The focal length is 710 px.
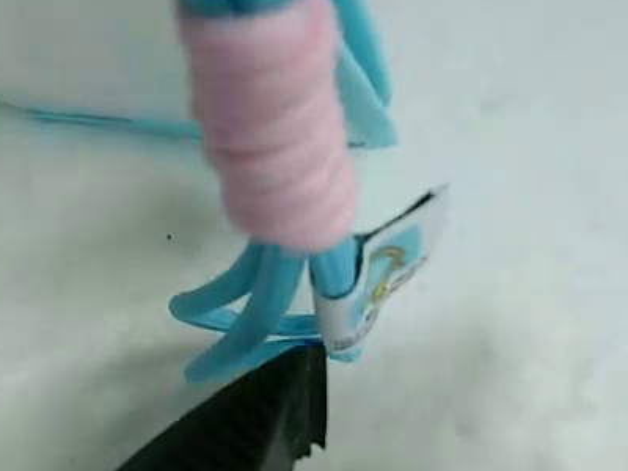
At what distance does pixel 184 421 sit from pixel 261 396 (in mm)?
13

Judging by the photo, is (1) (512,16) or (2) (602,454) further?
(1) (512,16)

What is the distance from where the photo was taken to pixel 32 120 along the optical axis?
24.0 cm

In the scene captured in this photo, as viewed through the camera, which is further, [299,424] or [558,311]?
[558,311]

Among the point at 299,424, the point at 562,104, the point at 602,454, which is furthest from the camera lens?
the point at 562,104

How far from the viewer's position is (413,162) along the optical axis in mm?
230

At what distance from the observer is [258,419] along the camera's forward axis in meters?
0.11

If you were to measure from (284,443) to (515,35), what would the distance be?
0.20 metres

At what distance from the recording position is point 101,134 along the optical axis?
0.24 m

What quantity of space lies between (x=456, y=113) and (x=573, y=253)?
65 millimetres

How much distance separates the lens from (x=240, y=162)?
0.10 metres

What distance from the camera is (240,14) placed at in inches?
3.26

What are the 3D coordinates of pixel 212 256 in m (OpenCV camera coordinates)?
(-0.029, 0.006, 0.209)

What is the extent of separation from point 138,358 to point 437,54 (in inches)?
5.98

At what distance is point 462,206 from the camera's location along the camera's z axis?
22.0cm

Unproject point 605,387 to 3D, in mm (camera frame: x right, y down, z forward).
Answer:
(79, 41, 184)

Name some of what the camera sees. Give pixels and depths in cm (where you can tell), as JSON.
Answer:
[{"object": "pink-wrapped blue zip tassel", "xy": [269, 129]}, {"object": "table", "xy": [606, 68], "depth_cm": 25.6}]

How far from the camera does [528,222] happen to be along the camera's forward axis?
216 mm
